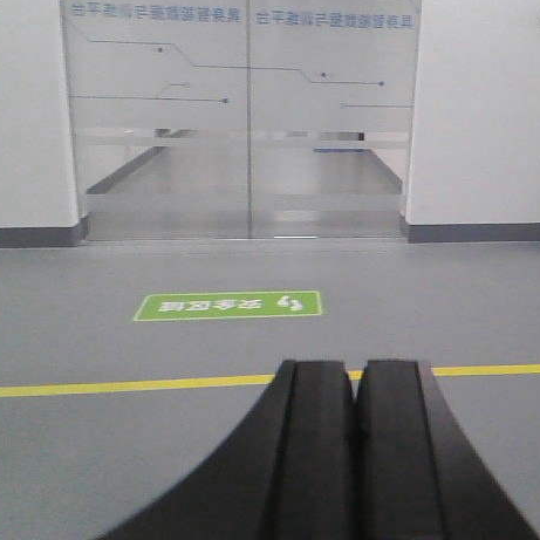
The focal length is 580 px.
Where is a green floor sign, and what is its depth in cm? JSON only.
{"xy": [258, 302], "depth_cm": 247.2}
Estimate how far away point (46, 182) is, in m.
3.011
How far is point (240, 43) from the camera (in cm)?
299.6
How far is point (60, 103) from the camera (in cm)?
292.9
